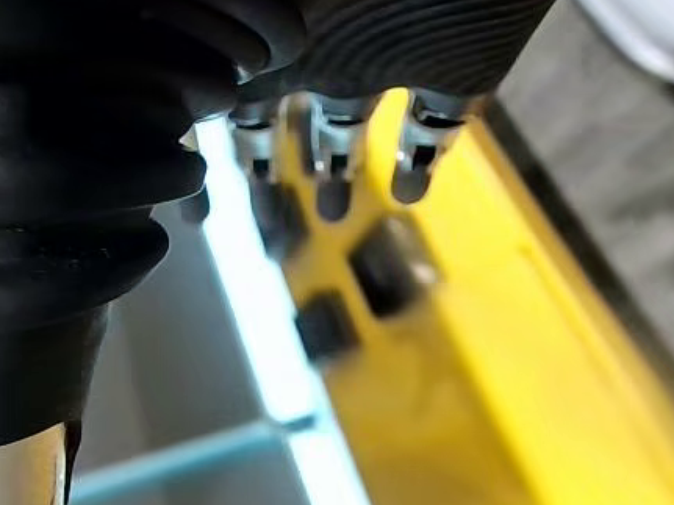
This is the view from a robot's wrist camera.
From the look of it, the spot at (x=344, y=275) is 71.9 centimetres from the camera.
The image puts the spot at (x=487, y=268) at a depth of 54.3 centimetres.
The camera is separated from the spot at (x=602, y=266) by 65.3 centimetres.
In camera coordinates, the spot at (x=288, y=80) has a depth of 9.7 centimetres.
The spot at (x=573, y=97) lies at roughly 66.4 centimetres from the camera.
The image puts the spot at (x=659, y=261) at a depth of 60.8 centimetres.
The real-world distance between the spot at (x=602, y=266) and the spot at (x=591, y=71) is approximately 24.1 centimetres.
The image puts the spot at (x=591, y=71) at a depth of 64.6 centimetres.
